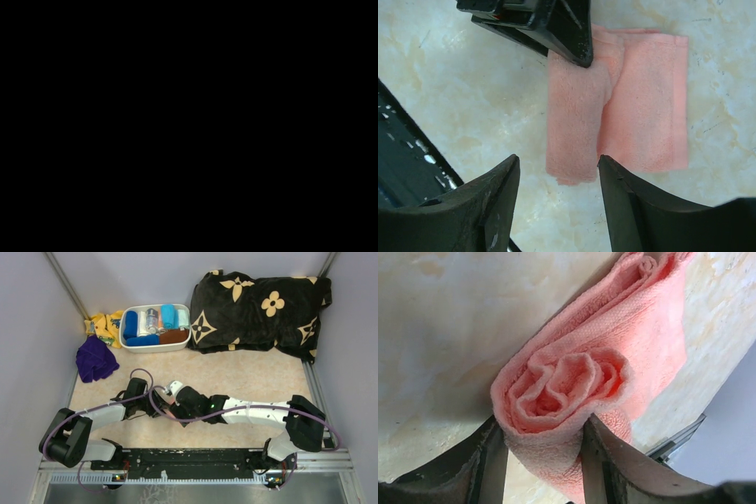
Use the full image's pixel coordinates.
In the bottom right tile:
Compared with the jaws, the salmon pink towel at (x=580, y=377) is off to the right.
